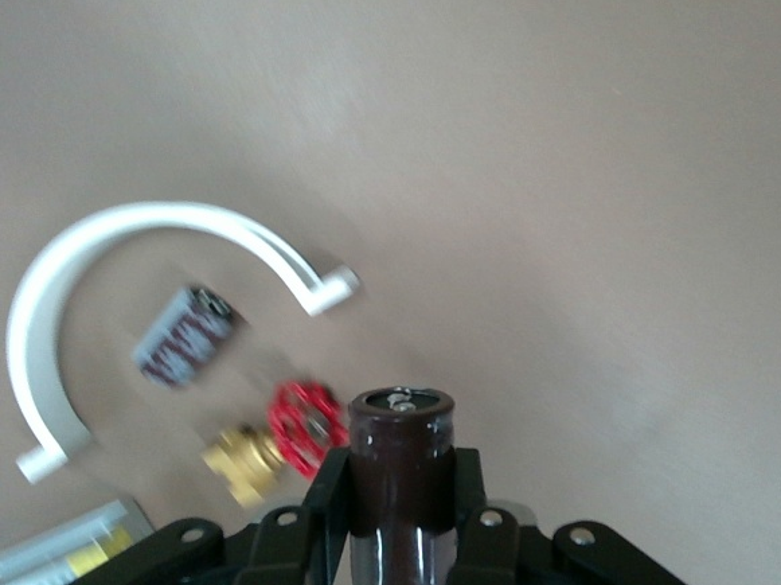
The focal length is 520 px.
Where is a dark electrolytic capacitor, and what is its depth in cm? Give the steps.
Position in the image: (178, 346)
Edge pixels: (152, 379), (216, 296)
Size in the image = √((216 - 152)² + (379 - 296)²) = 105 px
Physical size ≈ 5.1 cm
Depth = focal length · physical size / size in the image = 520 · 5.1 / 105 = 25.3 cm
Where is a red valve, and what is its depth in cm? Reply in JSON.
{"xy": [305, 424], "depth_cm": 26.0}
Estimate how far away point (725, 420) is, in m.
0.314
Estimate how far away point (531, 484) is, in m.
0.314
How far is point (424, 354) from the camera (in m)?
0.295
